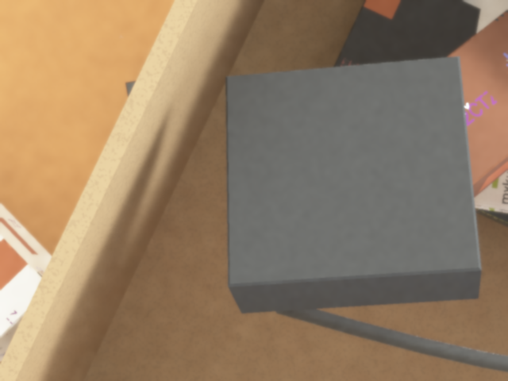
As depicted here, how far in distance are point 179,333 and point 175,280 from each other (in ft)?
0.086

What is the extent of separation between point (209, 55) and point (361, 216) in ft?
0.390

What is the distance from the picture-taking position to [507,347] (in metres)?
0.581

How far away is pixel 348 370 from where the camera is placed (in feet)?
1.905

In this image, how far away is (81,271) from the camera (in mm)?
397

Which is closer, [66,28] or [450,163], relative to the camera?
[450,163]

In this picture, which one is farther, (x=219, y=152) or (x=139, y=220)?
(x=219, y=152)

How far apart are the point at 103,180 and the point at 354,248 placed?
8.4 centimetres

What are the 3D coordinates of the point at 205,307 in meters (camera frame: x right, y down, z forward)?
(-0.024, 0.058, 0.583)

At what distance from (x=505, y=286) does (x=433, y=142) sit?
8.24 inches

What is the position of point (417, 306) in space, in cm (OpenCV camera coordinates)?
(8.0, 5.7, 58.3)

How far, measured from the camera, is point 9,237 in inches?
20.60

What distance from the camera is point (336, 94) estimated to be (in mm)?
406

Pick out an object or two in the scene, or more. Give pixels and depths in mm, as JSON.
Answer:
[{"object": "box", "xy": [350, 187], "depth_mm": 392}]

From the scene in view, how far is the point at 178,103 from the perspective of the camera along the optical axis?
445 millimetres

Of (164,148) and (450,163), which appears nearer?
(450,163)

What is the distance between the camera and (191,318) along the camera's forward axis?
58.2 cm

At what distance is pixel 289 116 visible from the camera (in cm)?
40.6
